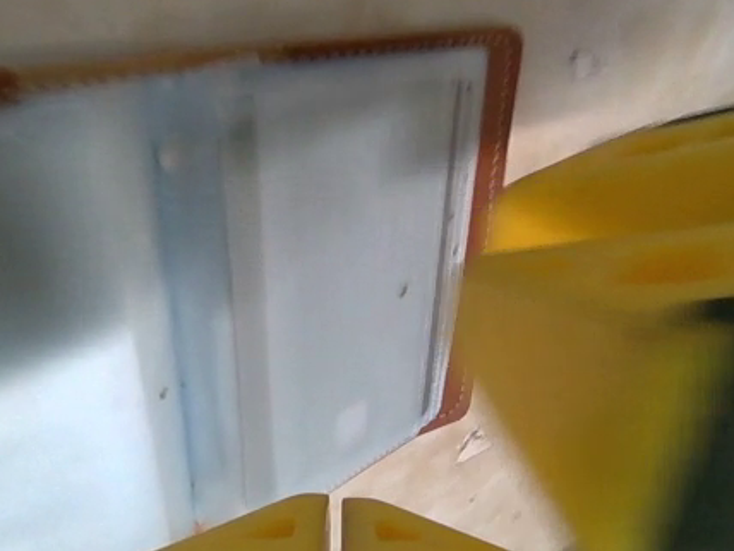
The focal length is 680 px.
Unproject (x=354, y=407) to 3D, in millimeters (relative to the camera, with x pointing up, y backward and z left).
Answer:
(-30, -156, 3)

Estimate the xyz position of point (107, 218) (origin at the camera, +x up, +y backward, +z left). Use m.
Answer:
(0.009, -0.101, 0.040)

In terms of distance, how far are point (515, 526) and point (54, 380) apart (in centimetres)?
20.6

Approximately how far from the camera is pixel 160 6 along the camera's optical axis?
100 millimetres

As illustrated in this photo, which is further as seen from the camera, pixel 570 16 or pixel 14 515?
pixel 570 16

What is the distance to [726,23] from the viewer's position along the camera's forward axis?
19.8cm

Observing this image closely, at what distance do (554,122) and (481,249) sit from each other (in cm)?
3.7

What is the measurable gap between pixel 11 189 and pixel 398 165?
7.3cm

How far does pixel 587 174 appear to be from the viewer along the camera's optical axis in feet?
0.373

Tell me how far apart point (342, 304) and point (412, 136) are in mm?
37

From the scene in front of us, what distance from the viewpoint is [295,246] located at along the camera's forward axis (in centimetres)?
12.4

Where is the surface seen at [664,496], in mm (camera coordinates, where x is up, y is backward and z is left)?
(-22, -68, -30)

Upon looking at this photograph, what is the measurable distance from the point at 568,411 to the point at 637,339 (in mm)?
15

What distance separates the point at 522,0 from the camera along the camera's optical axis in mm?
145

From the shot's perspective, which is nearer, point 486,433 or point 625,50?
point 625,50

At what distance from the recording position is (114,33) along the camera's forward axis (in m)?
0.098

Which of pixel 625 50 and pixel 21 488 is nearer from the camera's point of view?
pixel 21 488

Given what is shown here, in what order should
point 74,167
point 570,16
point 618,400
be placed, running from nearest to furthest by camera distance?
point 618,400
point 74,167
point 570,16

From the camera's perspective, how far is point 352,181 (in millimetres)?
130

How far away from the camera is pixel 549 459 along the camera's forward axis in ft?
0.266

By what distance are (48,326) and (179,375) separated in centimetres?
2.5

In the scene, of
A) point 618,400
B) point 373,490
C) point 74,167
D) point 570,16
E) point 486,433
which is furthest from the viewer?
point 486,433

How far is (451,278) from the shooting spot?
0.161m
